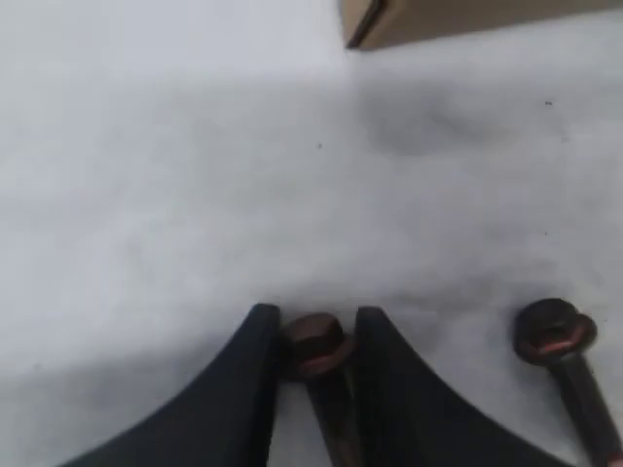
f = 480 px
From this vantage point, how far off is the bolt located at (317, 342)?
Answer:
It's about 110 mm away.
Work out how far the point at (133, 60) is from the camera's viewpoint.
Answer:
Approximately 119 mm.
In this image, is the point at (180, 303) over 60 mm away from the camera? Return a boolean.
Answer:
true
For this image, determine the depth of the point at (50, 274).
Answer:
Maybe 116 mm.
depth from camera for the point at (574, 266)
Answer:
It's 137 mm away.
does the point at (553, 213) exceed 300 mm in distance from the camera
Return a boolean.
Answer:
false
